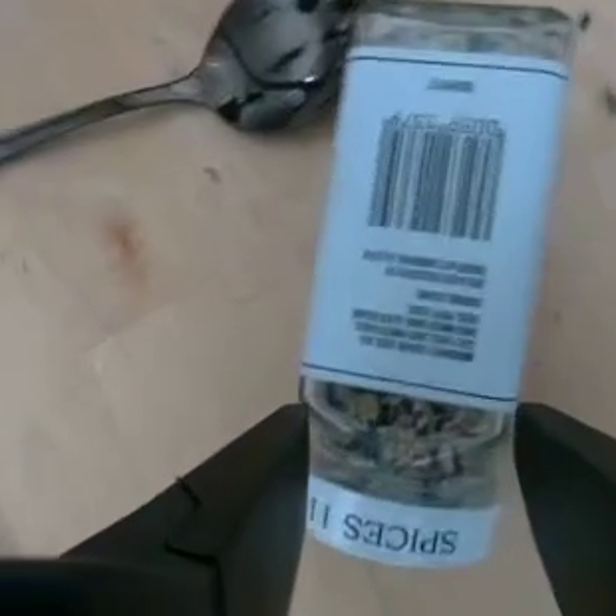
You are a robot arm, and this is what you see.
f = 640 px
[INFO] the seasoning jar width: 4.0 cm
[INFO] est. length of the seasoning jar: 10.4 cm
